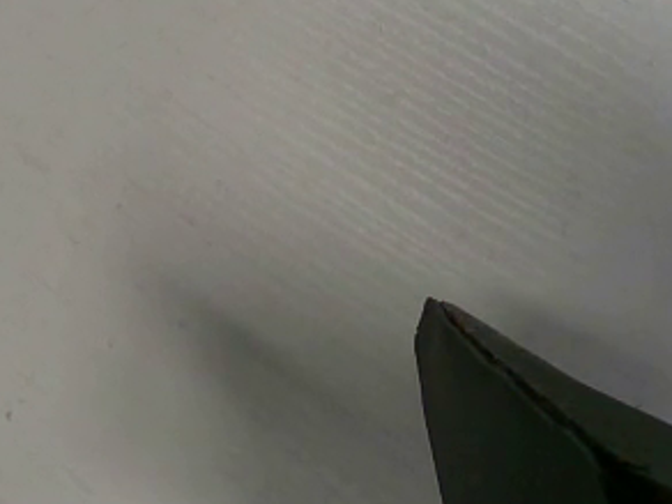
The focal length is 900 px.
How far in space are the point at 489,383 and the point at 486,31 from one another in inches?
3.59

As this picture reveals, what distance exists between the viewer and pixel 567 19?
0.179 meters

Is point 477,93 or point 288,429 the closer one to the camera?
point 477,93

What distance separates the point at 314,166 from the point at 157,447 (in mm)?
91

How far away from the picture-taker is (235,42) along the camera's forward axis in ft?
0.672

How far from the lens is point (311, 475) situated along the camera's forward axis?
0.735 ft

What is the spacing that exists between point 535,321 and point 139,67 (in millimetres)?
109

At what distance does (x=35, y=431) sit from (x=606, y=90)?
7.05 inches

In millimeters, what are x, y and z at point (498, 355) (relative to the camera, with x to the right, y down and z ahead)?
(20, 13, 120)

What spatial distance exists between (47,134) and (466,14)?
4.44 inches

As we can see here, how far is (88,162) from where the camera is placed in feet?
0.745

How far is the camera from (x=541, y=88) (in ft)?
0.602

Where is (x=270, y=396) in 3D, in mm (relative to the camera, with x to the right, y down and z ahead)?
(-17, 36, 224)

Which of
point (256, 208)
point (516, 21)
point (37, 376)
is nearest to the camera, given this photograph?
point (516, 21)

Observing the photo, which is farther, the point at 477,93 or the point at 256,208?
the point at 256,208

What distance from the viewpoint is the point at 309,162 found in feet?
0.672

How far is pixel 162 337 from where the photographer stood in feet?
0.758

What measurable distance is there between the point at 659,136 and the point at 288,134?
0.076 m

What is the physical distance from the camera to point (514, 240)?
0.193 metres

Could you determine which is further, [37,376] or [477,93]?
[37,376]

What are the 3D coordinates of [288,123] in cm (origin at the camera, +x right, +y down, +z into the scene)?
(-1.1, -2.9, 20.5)

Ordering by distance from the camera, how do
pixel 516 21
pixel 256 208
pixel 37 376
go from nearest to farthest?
1. pixel 516 21
2. pixel 256 208
3. pixel 37 376

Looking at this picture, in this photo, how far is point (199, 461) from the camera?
0.236m
